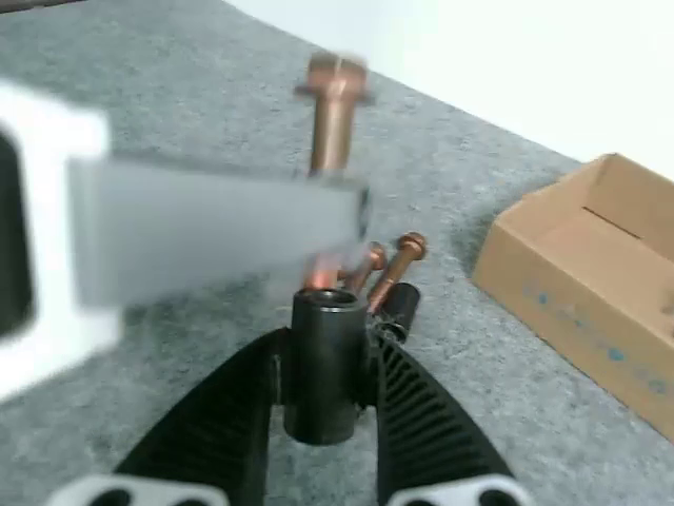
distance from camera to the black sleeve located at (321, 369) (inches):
5
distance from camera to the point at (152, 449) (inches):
3
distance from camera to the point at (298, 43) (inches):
22
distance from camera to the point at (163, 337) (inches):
10
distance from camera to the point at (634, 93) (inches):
15
